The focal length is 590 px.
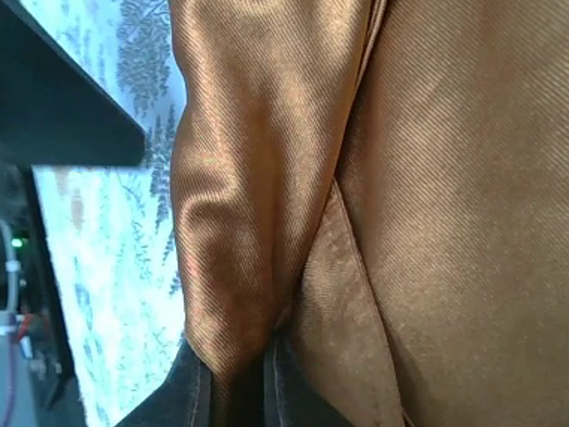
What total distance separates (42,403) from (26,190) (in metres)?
0.147

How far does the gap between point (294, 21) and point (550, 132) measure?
0.183 feet

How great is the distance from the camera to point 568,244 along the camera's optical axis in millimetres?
90

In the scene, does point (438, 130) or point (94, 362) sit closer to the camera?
point (438, 130)

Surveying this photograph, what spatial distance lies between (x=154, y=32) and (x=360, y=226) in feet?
0.437

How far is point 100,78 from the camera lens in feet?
0.885

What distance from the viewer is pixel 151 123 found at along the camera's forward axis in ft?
0.732

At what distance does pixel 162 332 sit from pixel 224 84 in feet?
0.395

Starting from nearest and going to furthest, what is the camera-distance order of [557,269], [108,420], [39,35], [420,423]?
[557,269] → [420,423] → [39,35] → [108,420]

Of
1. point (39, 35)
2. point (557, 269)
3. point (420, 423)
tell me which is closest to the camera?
point (557, 269)

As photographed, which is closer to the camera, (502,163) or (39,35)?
(502,163)

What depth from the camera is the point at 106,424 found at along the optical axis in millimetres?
273

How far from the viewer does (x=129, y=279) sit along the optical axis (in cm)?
24.4

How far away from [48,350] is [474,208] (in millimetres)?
322

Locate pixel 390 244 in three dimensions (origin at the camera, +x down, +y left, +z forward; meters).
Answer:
(0.006, -0.021, 0.118)

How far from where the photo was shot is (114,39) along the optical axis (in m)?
0.256

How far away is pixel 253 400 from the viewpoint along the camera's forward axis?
11.5 cm

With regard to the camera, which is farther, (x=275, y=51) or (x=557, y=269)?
(x=275, y=51)

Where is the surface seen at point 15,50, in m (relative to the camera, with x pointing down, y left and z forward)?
(-0.052, 0.086, 0.188)

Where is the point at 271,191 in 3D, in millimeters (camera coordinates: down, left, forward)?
(-4, 3, 124)

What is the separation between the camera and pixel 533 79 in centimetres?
9.5

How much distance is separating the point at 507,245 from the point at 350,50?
4.8 cm

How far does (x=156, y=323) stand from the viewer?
0.222 m
